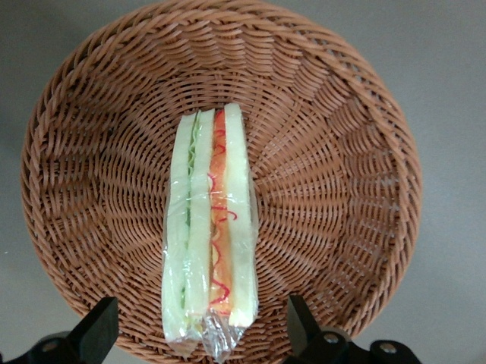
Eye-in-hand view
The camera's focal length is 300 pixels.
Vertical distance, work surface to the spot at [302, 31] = 2.2 in
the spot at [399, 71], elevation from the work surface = 0.0 in
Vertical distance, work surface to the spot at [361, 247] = 1.4 in
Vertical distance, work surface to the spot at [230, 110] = 1.6 in
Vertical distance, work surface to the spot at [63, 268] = 1.9 in
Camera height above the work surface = 10.0 in
